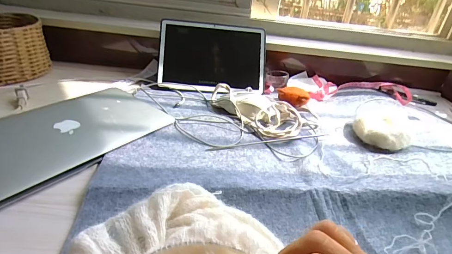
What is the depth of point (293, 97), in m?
0.630
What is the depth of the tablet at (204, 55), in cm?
69.6
